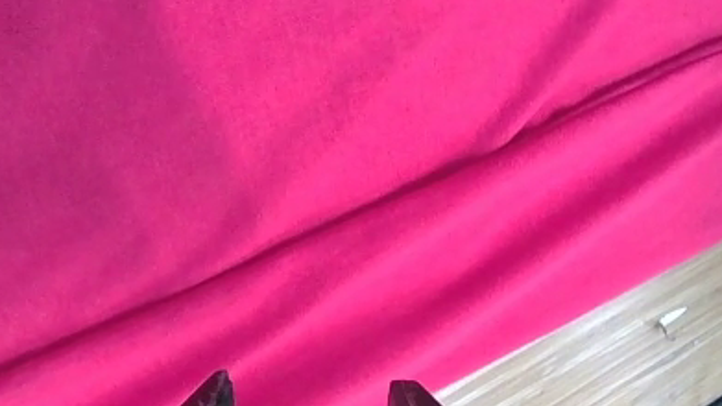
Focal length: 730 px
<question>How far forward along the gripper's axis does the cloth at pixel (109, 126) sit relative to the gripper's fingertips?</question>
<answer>About 57 millimeters</answer>
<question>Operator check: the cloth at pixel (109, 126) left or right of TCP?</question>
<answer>Left</answer>
